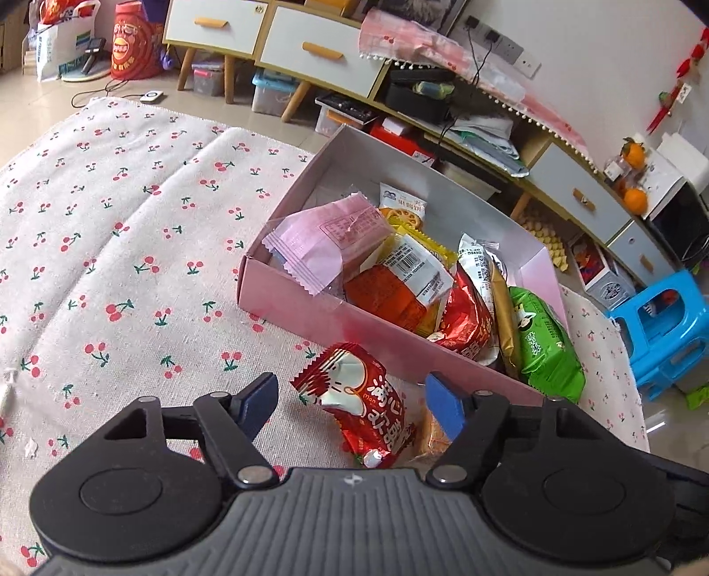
Operator: Would the cherry-print cloth @ (111, 212) be farther from the viewpoint than the pink-wrapped cake pack @ (327, 243)?
A. Yes
B. No
Robot: A
Operator: What is the direct line distance between the pink-wrapped cake pack @ (327, 243) and the cherry-print cloth @ (111, 212)?
A. 55.0 inches
B. 13.0 inches
C. 6.3 inches
D. 26.7 inches
Robot: C
Operator: Depth reading at the shallow pink cardboard box @ (310, 305)?
A. 13.4 inches
B. 6.2 inches
C. 19.7 inches
D. 9.2 inches
Robot: B
Operator: quick q: the surface at (128, 286) farther from cam than the surface at (492, 166)?
A. Yes
B. No
Robot: B
Operator: Please identify which of the surface at (151, 237) and the surface at (138, 316) is nearest the camera.
A. the surface at (151, 237)
B. the surface at (138, 316)
Robot: B
Operator: Who is nearer to the camera, the surface at (174, 49) or the surface at (357, 336)?
A. the surface at (174, 49)
B. the surface at (357, 336)
Robot: B
Operator: I'm checking: the surface at (490, 151) further than 60 inches from the camera?
A. Yes
B. No
Robot: B
Operator: how far away is the shallow pink cardboard box @ (310, 305) from the surface at (128, 286)
A. 2.6 inches
B. 4.3 inches
Robot: B
